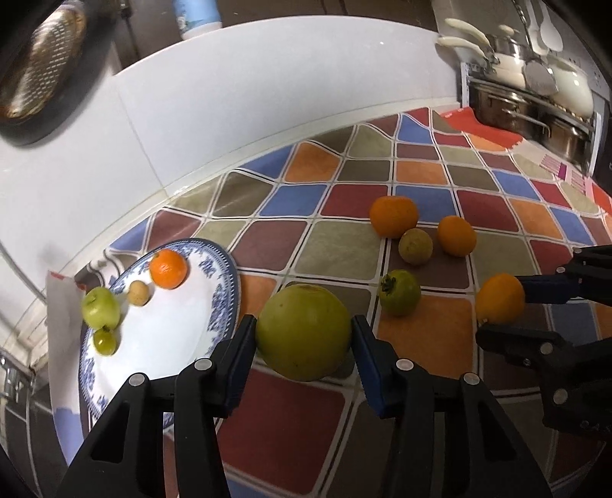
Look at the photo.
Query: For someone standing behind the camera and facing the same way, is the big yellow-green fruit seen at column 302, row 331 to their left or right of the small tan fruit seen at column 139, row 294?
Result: right
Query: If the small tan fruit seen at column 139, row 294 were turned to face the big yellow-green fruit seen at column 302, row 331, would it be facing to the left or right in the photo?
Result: right
